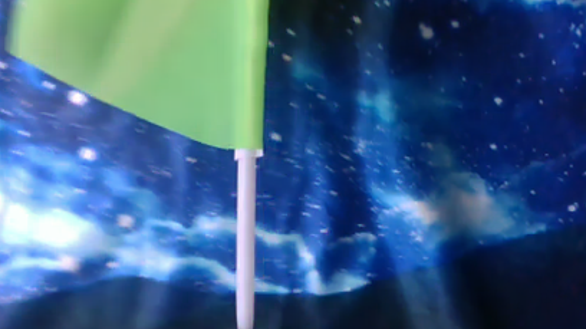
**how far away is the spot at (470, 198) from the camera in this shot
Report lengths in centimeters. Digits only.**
43.1

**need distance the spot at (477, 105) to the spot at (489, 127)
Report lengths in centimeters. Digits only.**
1.6

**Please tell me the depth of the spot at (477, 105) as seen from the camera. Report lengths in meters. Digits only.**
0.427

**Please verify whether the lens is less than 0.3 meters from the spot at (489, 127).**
No.

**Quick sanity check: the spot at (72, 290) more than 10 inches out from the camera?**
Yes.

